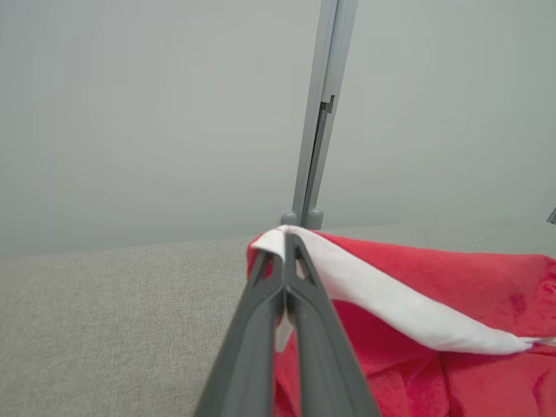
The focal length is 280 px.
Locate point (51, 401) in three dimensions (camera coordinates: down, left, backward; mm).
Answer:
(117, 138, -165)

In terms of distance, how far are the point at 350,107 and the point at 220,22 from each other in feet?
0.947

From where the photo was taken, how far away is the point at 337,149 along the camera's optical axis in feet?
2.085

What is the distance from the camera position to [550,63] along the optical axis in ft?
2.128

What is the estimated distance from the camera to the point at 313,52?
51.8 cm

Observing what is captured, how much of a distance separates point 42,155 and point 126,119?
0.482ft

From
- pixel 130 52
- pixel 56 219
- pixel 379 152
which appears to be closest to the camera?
pixel 130 52

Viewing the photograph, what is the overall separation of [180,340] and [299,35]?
1.649 ft

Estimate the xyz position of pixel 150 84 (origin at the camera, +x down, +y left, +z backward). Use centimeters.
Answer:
(-19.8, 20.5, -46.9)

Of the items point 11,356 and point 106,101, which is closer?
point 11,356

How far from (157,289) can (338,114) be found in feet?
1.616

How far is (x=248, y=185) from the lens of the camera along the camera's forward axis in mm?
606

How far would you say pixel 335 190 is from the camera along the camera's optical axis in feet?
2.256

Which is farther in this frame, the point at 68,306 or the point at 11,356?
the point at 68,306

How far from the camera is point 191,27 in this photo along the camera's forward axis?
44.8 centimetres

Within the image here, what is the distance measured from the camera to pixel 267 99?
53.6 centimetres

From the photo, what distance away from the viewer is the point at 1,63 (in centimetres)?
40.0
